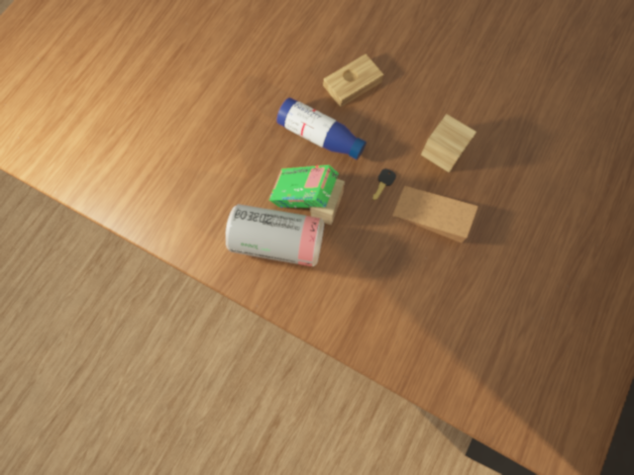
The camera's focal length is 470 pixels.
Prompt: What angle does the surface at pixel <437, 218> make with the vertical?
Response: 77°

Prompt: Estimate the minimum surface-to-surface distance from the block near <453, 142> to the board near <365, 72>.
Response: 12.1 centimeters

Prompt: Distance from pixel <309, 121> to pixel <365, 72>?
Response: 13.3 centimeters

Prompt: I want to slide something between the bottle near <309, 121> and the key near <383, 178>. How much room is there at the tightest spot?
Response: 3.8 centimeters

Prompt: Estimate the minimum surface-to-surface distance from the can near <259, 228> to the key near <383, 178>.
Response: 8.9 centimeters

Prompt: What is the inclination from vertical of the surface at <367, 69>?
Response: 90°

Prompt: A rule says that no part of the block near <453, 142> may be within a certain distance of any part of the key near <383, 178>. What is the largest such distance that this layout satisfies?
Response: 5.2 centimeters

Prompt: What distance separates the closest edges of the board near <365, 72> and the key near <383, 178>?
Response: 12.4 centimeters

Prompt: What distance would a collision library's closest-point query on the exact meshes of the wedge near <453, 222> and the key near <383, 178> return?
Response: 1.7 centimeters

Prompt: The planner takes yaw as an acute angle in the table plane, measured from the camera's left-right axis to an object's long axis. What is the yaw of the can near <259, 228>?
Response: 10°

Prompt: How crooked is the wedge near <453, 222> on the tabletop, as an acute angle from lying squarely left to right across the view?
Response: 24°

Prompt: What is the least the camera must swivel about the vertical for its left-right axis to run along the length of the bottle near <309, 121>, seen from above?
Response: 30°

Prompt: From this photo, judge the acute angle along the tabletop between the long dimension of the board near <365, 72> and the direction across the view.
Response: 35°

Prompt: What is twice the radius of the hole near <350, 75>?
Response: 2.3 centimeters

